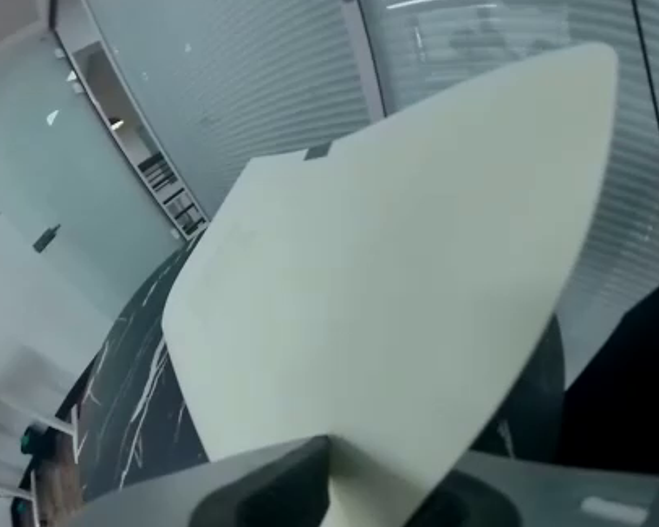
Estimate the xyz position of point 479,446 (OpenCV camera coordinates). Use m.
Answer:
(0.120, 0.139, 0.138)

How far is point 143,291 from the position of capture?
1.713 feet

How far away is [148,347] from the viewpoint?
0.353 metres

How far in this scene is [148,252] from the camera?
1.739m

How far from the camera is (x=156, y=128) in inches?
37.95

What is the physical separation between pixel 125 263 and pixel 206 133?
1.410 meters

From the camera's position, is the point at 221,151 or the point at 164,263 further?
the point at 221,151

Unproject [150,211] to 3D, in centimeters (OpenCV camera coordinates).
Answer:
(-140.3, -46.3, 173.3)

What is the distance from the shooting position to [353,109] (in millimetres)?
497

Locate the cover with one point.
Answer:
(409,279)

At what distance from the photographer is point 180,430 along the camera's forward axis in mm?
222

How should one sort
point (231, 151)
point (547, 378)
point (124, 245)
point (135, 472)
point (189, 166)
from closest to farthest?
point (547, 378) < point (135, 472) < point (231, 151) < point (189, 166) < point (124, 245)

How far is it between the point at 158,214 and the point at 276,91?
1.753 metres

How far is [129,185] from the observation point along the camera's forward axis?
157.1cm

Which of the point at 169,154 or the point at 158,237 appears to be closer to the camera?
the point at 169,154

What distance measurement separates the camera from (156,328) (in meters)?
0.387

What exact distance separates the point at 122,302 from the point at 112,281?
17.9 centimetres

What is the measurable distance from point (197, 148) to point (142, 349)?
84.4cm
